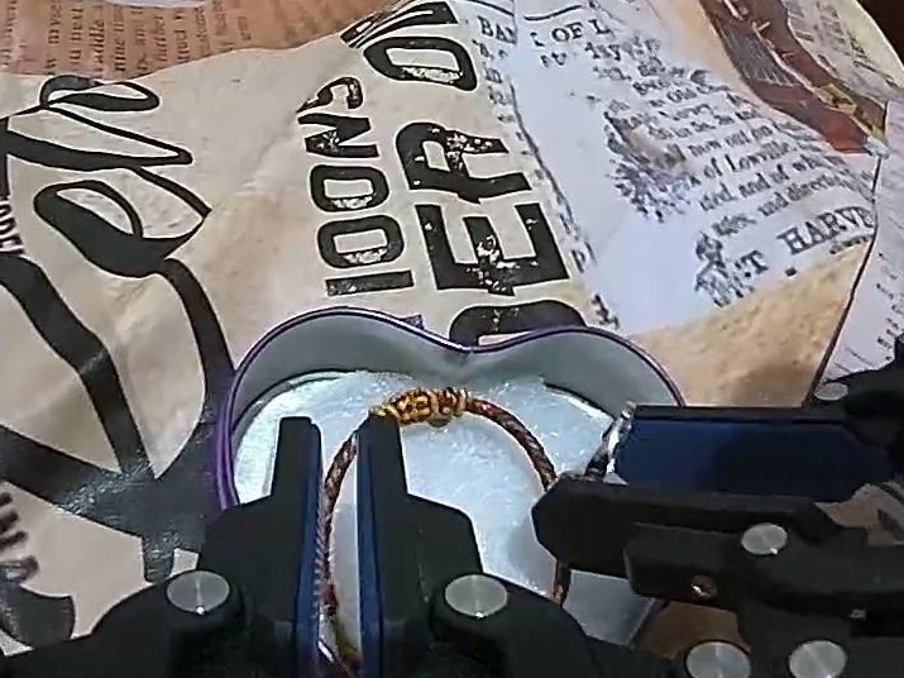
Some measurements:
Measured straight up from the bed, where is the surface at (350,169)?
0.0 cm.
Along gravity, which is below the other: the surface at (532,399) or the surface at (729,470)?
The surface at (532,399).
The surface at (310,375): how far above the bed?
1.5 cm.
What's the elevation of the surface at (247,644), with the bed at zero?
7.5 cm.
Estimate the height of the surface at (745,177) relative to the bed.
1.8 cm.
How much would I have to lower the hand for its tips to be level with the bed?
3.9 cm.
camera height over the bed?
16.1 cm.
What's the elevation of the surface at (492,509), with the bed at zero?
1.9 cm.
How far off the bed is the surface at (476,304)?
0.0 cm.
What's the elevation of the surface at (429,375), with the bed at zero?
1.6 cm.
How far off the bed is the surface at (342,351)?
1.8 cm.
